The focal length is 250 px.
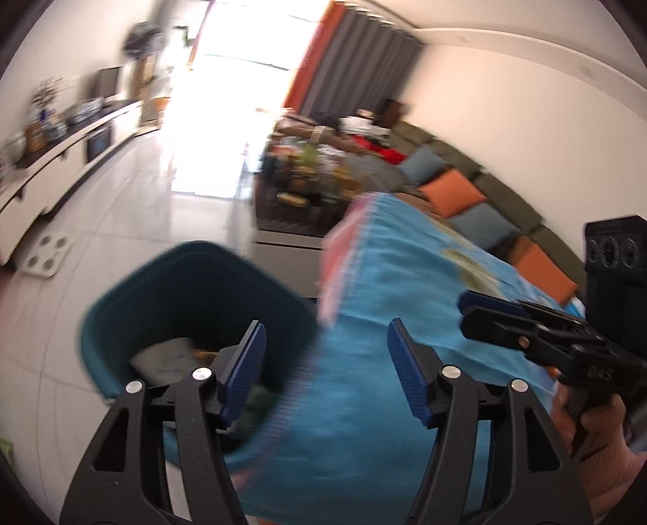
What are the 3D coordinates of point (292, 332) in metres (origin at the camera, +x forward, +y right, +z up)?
(0.248, -0.035, -0.075)

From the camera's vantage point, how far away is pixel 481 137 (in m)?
1.856

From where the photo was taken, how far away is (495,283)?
0.357 metres

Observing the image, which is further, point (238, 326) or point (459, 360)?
point (238, 326)

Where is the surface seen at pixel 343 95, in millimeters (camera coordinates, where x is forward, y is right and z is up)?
(2875, 241, 2251)

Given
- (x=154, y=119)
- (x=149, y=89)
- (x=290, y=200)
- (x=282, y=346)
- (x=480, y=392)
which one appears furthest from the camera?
(x=154, y=119)

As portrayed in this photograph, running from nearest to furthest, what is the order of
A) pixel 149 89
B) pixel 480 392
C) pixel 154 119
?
pixel 480 392 < pixel 149 89 < pixel 154 119

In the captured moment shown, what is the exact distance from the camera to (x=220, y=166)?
1806 mm

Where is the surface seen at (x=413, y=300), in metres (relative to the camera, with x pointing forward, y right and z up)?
(0.222, 0.083, -0.039)

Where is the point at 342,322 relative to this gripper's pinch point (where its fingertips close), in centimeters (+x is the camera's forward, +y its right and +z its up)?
(5.5, 1.3, -1.4)

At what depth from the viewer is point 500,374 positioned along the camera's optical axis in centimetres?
18.6

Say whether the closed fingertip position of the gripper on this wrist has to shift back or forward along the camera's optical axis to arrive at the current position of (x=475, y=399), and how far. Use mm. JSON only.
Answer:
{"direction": "back", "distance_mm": 73}

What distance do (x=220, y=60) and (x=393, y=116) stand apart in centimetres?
249.2

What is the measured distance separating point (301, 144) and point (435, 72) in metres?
2.666

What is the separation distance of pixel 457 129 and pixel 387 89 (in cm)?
141.2

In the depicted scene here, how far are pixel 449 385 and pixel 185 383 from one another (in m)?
0.086

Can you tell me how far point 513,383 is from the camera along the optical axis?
0.192 ft

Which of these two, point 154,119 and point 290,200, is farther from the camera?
point 154,119

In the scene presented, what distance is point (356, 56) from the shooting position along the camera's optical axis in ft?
8.135

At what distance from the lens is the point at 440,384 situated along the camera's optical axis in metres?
0.070

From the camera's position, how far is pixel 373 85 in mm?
2827

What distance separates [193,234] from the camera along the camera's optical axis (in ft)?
3.794

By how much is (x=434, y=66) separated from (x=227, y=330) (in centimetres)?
374.6

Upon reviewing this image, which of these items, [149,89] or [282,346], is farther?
[149,89]

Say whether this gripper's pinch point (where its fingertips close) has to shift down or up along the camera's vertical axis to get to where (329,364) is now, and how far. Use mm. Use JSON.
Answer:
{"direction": "down", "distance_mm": 34}

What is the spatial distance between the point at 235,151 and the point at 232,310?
232.6 centimetres

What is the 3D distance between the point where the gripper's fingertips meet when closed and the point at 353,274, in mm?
112
